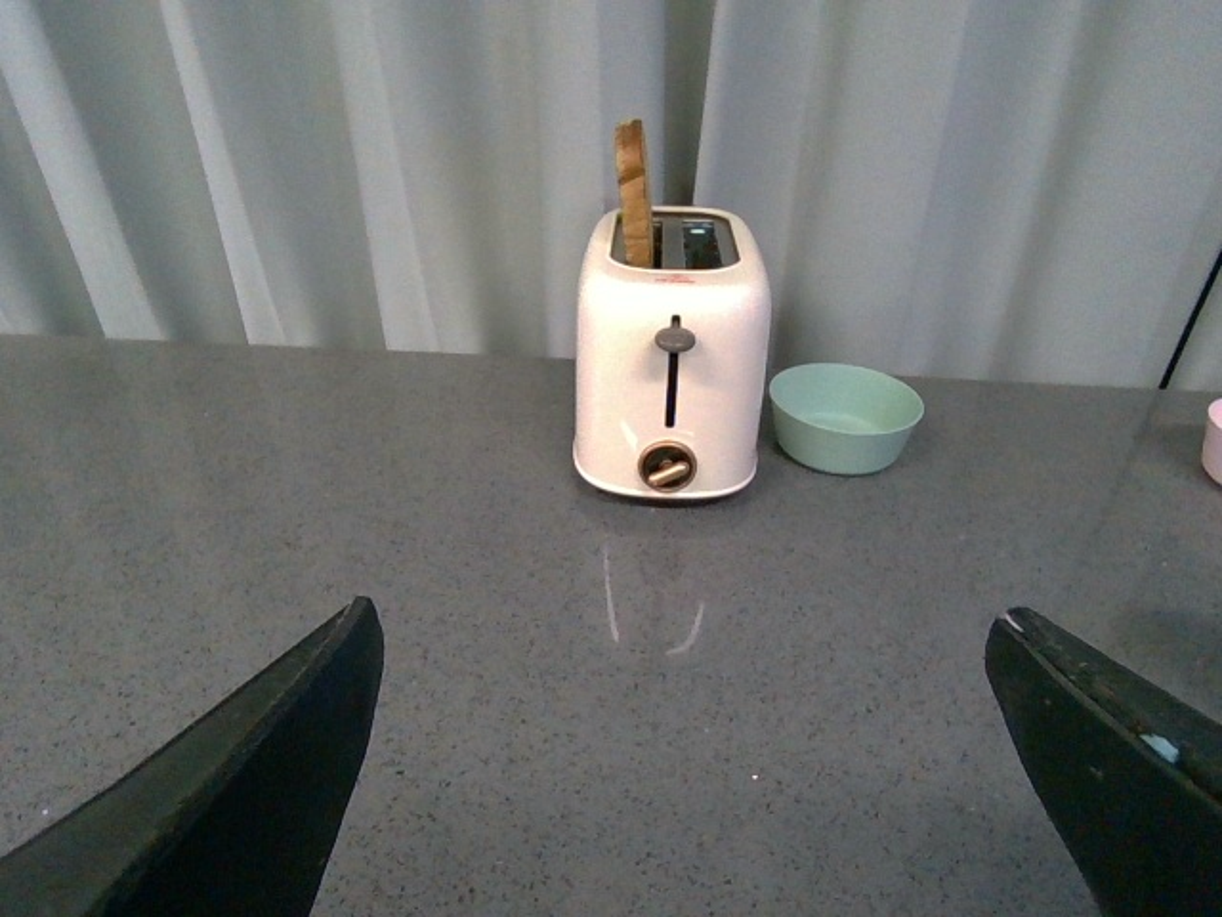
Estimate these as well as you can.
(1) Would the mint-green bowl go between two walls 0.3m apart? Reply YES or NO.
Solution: YES
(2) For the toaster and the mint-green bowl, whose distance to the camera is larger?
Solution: mint-green bowl
